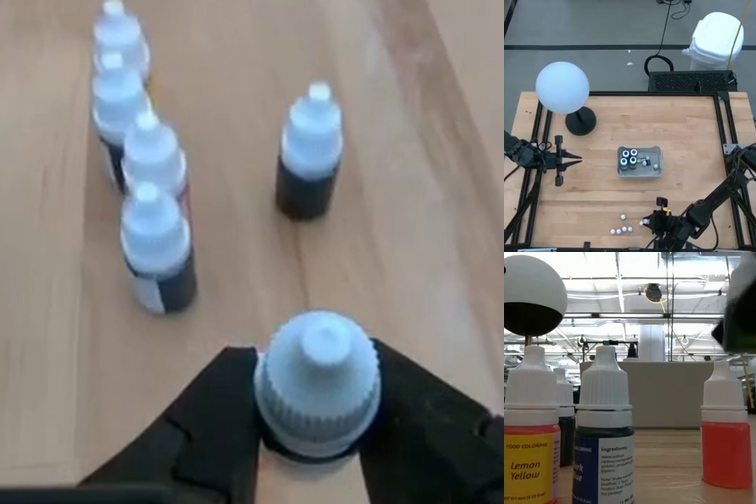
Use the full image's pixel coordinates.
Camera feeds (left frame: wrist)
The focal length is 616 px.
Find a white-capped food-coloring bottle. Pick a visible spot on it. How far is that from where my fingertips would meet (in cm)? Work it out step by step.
Where the fingertips would meet: pixel (306, 363), depth ≈ 10.9 cm
White-capped food-coloring bottle: pixel (318, 383), depth ≈ 8.1 cm
Forward = object depth − fingertip depth = 8.1 − 10.9 = -2.8 cm
Right of the fingertips ≈ -0.1 cm
Down from the fingertips ≈ -0.2 cm
Distance = √(forward² + right² + down²) = √((-2.8)² + (-0.1)² + (-0.2)²) = 2.8 cm
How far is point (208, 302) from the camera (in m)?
0.185
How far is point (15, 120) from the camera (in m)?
0.222
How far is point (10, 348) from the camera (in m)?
0.177
